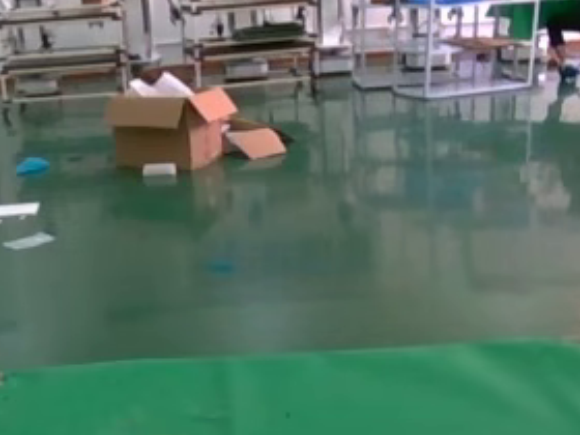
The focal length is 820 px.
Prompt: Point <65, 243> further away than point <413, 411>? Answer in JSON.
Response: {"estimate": true}

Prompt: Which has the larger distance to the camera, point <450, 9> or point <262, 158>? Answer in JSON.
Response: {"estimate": "point <450, 9>"}

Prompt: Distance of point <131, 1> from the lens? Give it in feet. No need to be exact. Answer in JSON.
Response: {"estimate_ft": 21}

